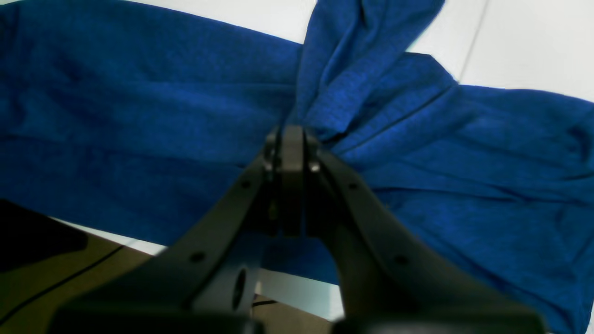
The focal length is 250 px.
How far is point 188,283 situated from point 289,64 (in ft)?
0.662

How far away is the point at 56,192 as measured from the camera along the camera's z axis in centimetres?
24.2

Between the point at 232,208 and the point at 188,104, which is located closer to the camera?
the point at 232,208

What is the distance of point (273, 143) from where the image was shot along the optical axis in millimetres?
107

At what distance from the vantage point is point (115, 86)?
231 millimetres

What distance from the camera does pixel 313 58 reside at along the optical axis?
0.190 meters

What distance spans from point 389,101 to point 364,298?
152 millimetres

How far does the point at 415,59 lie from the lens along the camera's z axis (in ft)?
0.649

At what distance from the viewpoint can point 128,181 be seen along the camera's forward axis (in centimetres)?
23.5

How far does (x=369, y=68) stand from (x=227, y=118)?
12.3 cm

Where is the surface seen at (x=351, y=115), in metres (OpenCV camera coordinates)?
(0.037, -0.036, 0.177)

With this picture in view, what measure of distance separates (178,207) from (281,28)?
18.4 centimetres

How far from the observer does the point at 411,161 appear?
19.2 cm

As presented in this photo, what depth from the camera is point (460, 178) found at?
0.634 ft

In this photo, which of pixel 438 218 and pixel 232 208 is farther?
pixel 438 218

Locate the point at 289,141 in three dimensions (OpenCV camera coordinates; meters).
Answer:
(-0.004, -0.011, 0.105)

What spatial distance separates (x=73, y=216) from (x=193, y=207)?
0.123 m

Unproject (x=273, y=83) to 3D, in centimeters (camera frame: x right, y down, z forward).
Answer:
(-2.1, -7.2, 22.0)

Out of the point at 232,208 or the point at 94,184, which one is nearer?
the point at 232,208

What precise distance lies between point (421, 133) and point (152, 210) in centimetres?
24.0

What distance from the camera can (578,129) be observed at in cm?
19.1
